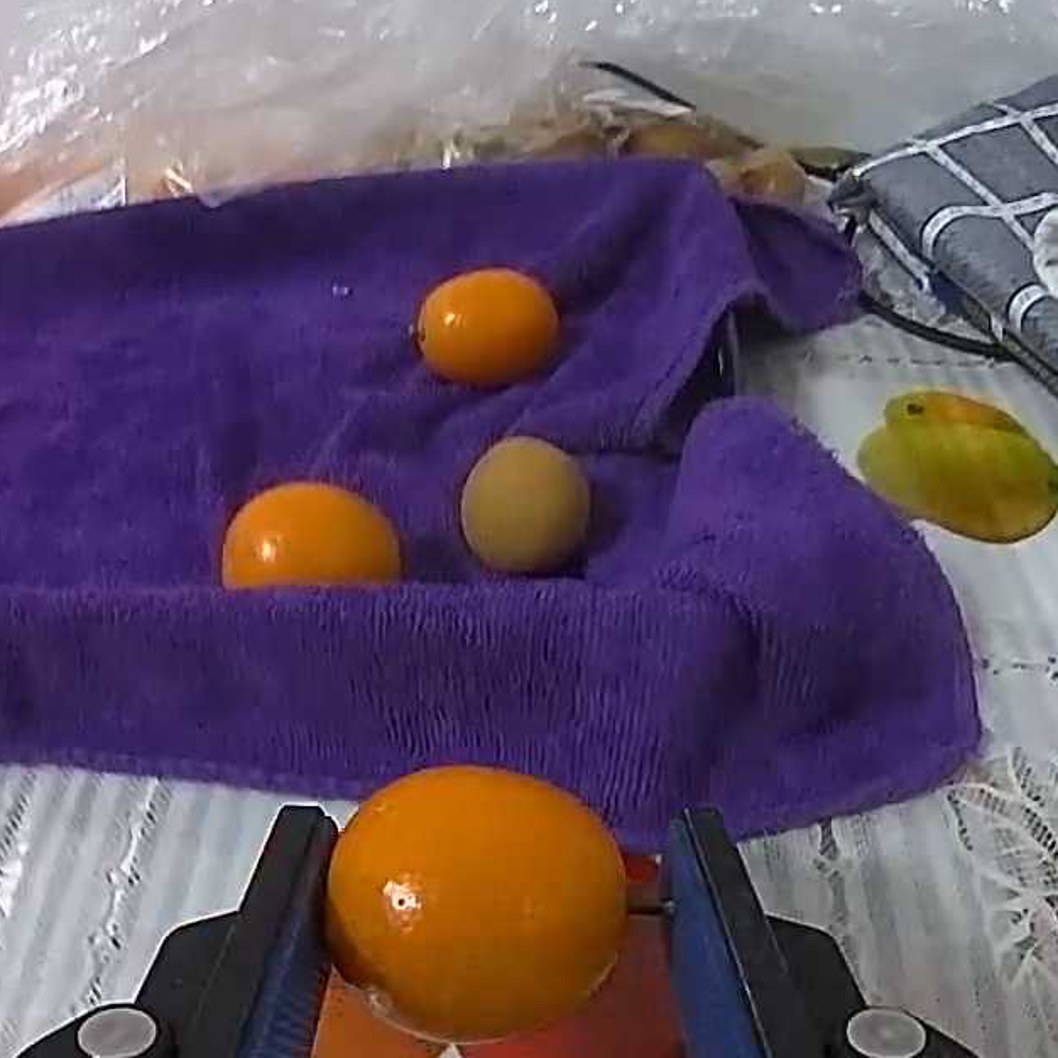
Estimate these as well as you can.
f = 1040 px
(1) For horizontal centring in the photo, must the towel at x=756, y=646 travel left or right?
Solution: left
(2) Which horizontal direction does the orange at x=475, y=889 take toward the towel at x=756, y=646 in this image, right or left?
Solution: right
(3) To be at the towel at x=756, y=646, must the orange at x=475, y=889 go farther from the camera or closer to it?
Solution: farther
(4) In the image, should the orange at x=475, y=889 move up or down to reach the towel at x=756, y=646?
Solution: up
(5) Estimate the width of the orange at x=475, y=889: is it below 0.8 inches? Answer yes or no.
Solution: No.
